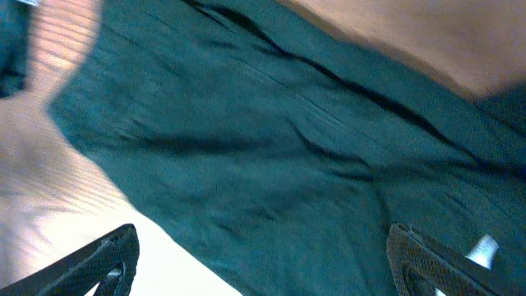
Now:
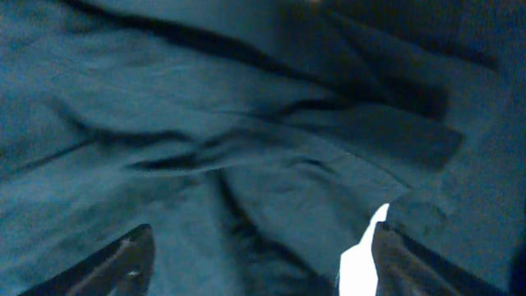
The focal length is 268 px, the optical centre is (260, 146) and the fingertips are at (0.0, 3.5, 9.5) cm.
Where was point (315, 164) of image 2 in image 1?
[458, 202]
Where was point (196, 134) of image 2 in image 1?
[376, 164]
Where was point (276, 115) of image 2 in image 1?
[437, 166]
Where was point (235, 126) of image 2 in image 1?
[402, 163]
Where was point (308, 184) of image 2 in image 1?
[448, 216]
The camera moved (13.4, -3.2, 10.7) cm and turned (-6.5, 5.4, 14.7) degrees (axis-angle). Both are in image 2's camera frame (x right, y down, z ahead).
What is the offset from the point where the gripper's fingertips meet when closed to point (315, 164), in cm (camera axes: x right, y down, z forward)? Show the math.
Match in image 1: (458, 202)
Lens distortion: small
Without the rotation = (458, 202) rotated by (6.5, -5.4, -14.7) degrees = (424, 124)
Parallax in x = 424 - 315 = 109 px
Pixels from centre = 424 - 260 = 164 px
Depth = (focal length × move right - pixels from centre × move ahead) / parallax = (268 × 13.4 - 164 × 10.7) / 109 = (3591.2 - 1754.8) / 109 = 1836.4 / 109 = 16.8 cm
Right of the camera = (x - centre x) × depth / focal length = (315 - 260) × 16.8 / 268 = 3.4 cm
Down from the camera = (y - centre y) × depth / focal length = (164 - 146) × 16.8 / 268 = 1.1 cm
Offset = (right, down, depth) - fingertips = (3.4, 1.1, 16.8) - (0.0, 3.5, 9.5) = (3.4, -2.4, 7.3) cm
If I closed now, would that point be between the fingertips? no
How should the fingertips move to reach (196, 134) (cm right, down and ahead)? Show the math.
Match in image 1: (376, 164)
Lens distortion: small
Without the rotation = (376, 164) rotated by (6.5, -5.4, -14.7) degrees = (345, 108)
Parallax in x = 345 - 196 = 149 px
Pixels from centre = 345 - 260 = 85 px
Depth = (focal length × move right - pixels from centre × move ahead) / parallax = (268 × 13.4 - 85 × 10.7) / 149 = (3591.2 - 909.5) / 149 = 2681.7 / 149 = 18.0 cm
Right of the camera = (x - centre x) × depth / focal length = (196 - 260) × 18.0 / 268 = -4.3 cm
Down from the camera = (y - centre y) × depth / focal length = (134 - 146) × 18.0 / 268 = -0.8 cm
Offset = (right, down, depth) - fingertips = (-4.3, -0.8, 18.0) - (0.0, 3.5, 9.5) = (-4.3, -4.3, 8.5) cm
If I closed now, would that point be between the fingertips? no
